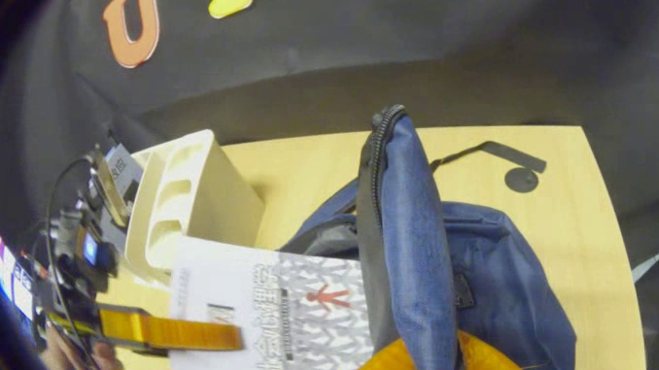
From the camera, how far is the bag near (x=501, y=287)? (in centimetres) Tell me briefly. Depth: 30.7 cm.
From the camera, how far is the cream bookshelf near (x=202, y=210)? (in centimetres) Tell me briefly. Depth: 45.3 cm.
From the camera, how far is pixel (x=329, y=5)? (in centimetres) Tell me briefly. Depth: 43.3 cm.
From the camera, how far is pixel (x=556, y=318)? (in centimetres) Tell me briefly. Depth: 25.6 cm.
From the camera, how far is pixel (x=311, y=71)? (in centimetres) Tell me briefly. Depth: 53.6 cm.
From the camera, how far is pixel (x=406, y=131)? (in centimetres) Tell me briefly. Depth: 12.9 cm.
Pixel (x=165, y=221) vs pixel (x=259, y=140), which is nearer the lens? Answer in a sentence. Pretty sure it's pixel (x=165, y=221).
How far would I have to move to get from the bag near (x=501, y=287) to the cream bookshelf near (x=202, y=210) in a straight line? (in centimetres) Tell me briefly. 42.2 cm or so.
